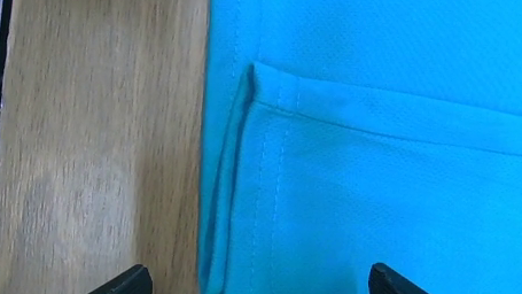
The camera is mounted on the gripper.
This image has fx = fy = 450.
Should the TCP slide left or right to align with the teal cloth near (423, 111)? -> Right.
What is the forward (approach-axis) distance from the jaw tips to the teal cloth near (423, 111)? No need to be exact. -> 5 cm.
